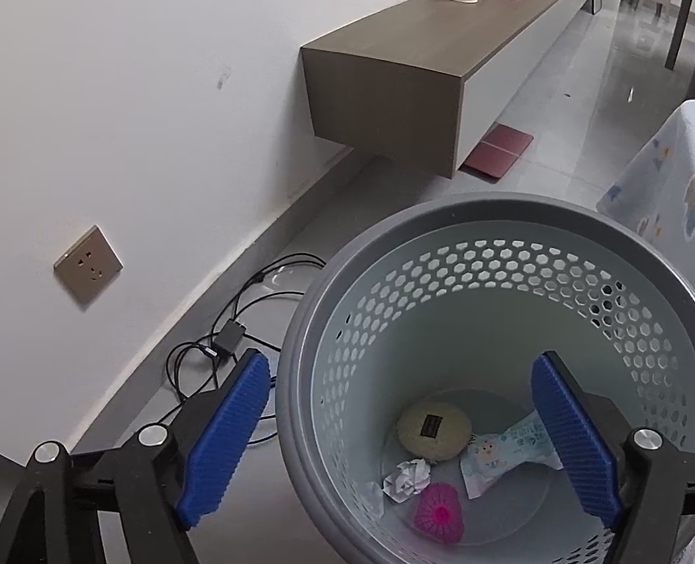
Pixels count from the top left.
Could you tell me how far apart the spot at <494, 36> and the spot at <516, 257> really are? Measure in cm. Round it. About 61 cm, straight-line.
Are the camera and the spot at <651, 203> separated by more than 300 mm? Yes
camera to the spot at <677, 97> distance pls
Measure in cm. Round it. Depth: 127 cm.
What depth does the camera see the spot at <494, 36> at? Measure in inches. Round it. Maybe 26 in.
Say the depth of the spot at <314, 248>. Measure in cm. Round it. The depth is 87 cm.
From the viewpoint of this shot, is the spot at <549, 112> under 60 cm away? No
